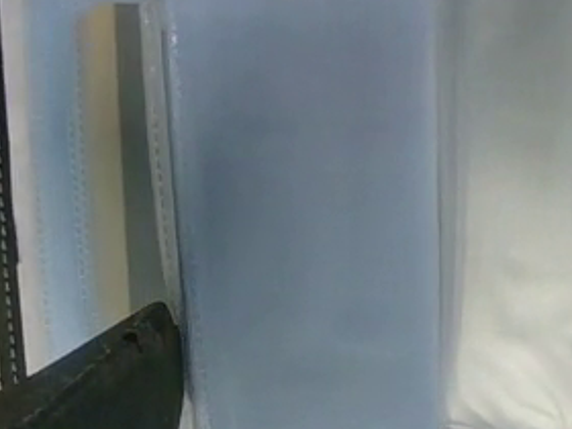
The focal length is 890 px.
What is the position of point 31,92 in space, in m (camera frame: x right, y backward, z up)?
(-0.049, -0.179, 0.024)

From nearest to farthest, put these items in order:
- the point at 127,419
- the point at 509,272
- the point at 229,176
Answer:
the point at 127,419 < the point at 229,176 < the point at 509,272

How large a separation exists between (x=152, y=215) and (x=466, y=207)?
0.202 feet

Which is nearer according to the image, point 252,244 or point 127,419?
point 127,419

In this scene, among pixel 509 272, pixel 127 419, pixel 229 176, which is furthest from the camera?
pixel 509 272

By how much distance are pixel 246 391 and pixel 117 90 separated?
0.201 ft

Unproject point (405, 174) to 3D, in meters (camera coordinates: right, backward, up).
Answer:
(0.022, -0.161, 0.007)

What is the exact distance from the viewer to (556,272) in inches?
6.86

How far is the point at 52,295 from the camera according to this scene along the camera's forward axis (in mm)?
187

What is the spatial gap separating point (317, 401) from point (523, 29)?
81 millimetres

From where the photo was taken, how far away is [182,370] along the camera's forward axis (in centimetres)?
15.0

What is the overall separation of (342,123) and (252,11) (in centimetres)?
2.4

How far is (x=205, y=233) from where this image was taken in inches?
5.91

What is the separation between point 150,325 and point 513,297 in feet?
0.256

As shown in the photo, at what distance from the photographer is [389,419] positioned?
0.553ft

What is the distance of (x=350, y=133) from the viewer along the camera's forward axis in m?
0.155

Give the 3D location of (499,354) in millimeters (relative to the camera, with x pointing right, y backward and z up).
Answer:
(45, -180, -29)

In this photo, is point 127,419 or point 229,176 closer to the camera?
point 127,419

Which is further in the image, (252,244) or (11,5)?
(11,5)

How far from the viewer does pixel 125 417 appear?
11.8 centimetres

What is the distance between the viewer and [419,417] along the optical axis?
17.2 cm

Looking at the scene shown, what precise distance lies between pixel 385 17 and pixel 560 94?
39mm

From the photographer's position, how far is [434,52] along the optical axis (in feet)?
0.549
